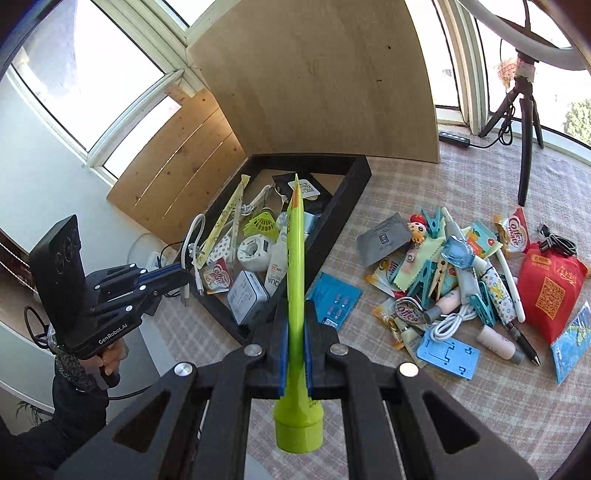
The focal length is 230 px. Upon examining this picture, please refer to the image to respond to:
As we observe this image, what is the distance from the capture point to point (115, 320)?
0.447 feet

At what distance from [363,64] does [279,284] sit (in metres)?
0.368

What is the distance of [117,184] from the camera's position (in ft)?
1.534

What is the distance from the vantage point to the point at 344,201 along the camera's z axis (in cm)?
34.0

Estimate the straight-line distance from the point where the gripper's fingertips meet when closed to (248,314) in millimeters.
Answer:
213

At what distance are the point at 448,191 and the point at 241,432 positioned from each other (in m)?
0.378

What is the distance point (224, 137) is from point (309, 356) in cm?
70.7

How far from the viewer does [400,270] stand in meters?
0.253

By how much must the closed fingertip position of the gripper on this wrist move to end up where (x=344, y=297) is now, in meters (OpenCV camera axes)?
(0.064, 0.032, 0.167)

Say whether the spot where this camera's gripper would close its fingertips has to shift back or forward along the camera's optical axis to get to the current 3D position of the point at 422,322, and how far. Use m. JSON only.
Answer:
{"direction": "forward", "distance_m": 0.084}

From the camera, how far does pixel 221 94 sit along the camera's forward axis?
503 millimetres

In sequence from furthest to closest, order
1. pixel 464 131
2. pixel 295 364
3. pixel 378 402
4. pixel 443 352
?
pixel 464 131
pixel 443 352
pixel 295 364
pixel 378 402

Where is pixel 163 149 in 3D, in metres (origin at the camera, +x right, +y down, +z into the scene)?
(-0.382, -0.278, 0.527)

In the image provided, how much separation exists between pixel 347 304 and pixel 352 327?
3.2cm

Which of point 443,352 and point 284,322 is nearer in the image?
point 284,322

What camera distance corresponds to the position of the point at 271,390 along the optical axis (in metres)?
0.068

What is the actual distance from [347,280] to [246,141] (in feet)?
1.692

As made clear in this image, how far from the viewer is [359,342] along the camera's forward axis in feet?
0.843

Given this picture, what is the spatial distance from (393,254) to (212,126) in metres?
0.628

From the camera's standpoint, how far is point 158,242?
1.937 feet

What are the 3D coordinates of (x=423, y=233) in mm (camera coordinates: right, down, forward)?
(160, -17, 254)

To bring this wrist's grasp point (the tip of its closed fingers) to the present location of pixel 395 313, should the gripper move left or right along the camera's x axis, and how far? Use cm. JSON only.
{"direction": "right", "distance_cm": 11.5}

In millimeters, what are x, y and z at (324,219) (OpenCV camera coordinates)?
(41, -38, 322)

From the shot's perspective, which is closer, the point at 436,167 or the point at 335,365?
the point at 335,365

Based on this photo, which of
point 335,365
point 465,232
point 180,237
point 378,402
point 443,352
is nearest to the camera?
point 378,402

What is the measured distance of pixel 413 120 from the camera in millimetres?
293
